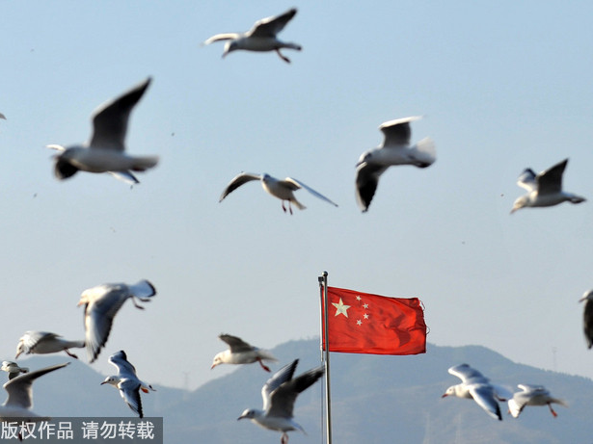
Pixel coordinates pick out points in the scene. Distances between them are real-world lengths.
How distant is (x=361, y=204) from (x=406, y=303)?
566 inches

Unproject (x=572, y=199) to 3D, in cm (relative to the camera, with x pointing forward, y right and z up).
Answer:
(2273, 518, 42)

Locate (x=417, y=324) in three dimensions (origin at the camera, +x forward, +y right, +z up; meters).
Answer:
(40.29, 4.02, -3.41)

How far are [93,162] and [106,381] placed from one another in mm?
8689

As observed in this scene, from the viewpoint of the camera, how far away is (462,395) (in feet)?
81.7

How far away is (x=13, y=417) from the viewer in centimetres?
2520

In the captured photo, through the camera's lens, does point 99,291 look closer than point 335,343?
Yes

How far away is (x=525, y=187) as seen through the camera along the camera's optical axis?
951 inches

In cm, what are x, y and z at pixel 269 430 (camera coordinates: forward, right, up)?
(2462, -55, -426)

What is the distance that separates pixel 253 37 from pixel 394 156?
404cm

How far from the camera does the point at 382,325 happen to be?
1562 inches

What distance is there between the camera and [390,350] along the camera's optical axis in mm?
39330

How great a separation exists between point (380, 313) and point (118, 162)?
20977 mm

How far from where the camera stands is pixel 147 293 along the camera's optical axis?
853 inches

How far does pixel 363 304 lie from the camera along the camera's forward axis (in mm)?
39654

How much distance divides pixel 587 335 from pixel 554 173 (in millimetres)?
3077

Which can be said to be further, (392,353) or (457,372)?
(392,353)

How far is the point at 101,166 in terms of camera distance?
20.1 m

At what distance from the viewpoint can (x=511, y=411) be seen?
74.4 ft

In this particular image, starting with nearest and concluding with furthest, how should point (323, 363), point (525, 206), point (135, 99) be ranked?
point (135, 99) < point (525, 206) < point (323, 363)

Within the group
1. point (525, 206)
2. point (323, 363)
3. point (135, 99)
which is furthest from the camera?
point (323, 363)

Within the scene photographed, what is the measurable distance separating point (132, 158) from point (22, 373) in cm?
985

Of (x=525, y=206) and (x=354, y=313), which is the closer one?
(x=525, y=206)
